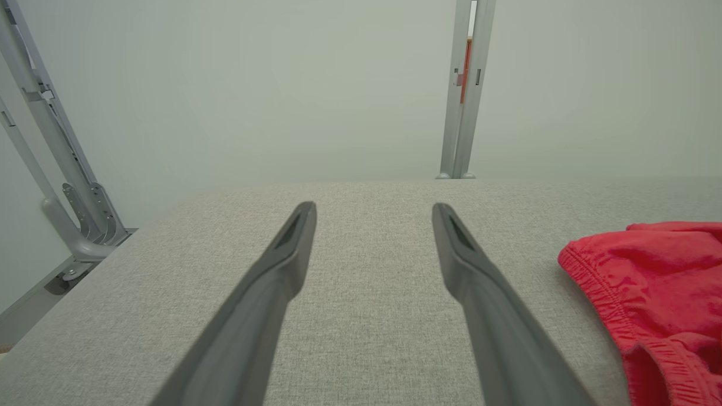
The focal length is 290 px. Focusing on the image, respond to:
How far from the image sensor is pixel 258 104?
69.4cm

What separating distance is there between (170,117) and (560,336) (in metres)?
0.860

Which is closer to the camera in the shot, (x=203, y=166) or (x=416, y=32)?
(x=416, y=32)

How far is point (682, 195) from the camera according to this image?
0.394m

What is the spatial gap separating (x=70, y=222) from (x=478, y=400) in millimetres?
1020

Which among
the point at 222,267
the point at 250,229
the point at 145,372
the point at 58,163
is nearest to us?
the point at 145,372

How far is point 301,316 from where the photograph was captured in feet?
0.797

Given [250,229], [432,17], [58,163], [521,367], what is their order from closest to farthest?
[521,367], [250,229], [432,17], [58,163]

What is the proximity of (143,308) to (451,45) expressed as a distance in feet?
2.266

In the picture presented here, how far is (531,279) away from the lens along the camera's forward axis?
10.29 inches

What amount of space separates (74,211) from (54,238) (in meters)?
0.146

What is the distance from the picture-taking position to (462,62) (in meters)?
0.635

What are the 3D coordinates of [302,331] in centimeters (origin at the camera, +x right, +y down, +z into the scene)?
(-4.7, 10.2, 23.1)

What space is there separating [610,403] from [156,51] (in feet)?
2.964

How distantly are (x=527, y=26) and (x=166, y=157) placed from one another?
928mm

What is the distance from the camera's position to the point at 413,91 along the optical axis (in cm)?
66.9

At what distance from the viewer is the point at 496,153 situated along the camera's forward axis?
740 millimetres

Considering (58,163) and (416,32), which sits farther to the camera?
(58,163)

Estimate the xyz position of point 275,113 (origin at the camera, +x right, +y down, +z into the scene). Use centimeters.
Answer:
(-21.0, -22.1, 70.4)

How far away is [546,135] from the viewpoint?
0.709m

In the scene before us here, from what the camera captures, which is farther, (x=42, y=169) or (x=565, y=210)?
(x=42, y=169)

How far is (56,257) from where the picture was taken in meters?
0.732

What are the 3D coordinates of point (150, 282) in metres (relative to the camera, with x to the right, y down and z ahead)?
(-0.214, 0.081, 0.292)
